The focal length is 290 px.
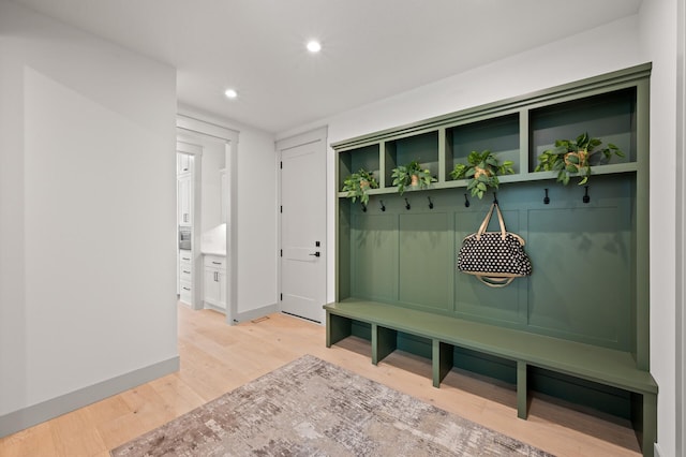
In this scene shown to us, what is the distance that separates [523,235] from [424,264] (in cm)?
90

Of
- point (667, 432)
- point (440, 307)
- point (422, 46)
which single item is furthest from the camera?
point (440, 307)

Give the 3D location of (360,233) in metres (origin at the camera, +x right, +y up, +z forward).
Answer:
(0.21, -0.06, 3.44)

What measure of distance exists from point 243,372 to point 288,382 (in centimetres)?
47

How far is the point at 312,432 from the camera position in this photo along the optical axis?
1860 mm

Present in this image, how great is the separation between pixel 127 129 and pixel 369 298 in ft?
9.14

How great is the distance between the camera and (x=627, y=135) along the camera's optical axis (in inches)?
78.2

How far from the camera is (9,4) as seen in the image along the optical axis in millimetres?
1834

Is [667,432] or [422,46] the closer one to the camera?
[667,432]

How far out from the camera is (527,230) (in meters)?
2.33

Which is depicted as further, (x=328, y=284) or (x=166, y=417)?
(x=328, y=284)

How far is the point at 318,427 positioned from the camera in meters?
1.91

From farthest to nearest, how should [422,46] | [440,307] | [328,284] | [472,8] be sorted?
[328,284], [440,307], [422,46], [472,8]

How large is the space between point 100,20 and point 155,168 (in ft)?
3.45

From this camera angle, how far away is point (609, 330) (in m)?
2.03

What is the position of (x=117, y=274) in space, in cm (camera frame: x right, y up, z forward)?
(-179, -36, 230)

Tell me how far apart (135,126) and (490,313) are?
337 cm

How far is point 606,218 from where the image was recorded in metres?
2.04

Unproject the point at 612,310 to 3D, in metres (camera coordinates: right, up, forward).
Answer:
(1.88, -0.57, 2.02)

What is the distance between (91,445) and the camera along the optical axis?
1749 millimetres

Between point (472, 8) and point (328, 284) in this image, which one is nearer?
point (472, 8)

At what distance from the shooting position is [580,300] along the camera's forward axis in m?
2.13

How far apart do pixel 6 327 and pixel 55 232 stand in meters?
0.64
